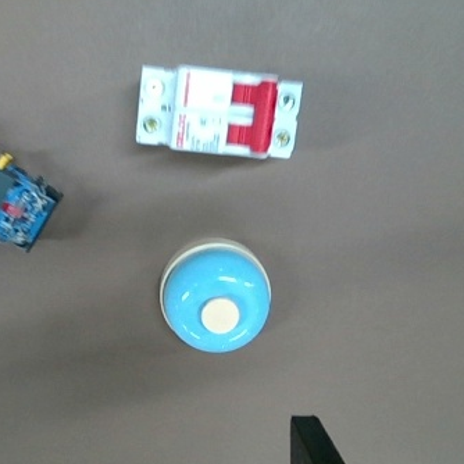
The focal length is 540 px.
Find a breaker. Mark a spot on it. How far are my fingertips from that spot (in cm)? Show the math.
Where the fingertips would meet: at (131, 427), depth ≈ 16.4 cm
Breaker: at (218, 113), depth ≈ 23.5 cm
Ahead = object depth - fingertip depth = 23.5 - 16.4 = 7.1 cm
Right of the fingertips ≈ 3.3 cm
Down from the fingertips ≈ -11.1 cm
Total distance = √(ahead² + right² + down²) = √(7.1² + 3.3² + (-11.1)²) = 13.6 cm
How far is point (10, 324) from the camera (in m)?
0.325
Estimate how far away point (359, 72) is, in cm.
29.4
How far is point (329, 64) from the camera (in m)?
0.293
